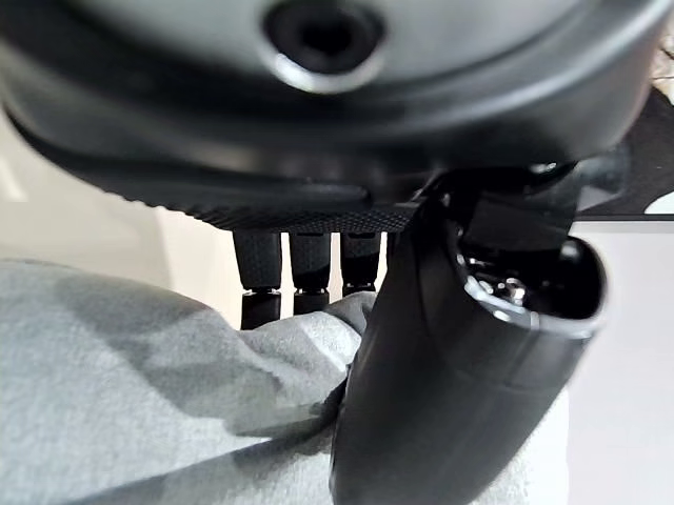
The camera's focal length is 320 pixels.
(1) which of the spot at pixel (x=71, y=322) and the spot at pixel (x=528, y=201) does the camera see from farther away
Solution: the spot at pixel (x=71, y=322)
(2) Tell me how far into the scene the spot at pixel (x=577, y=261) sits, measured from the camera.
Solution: about 6.5 centimetres
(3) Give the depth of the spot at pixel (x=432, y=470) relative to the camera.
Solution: about 7.9 centimetres
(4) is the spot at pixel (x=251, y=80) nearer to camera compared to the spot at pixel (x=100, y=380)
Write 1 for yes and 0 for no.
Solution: 1
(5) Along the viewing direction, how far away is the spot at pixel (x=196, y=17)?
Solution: about 4.2 centimetres
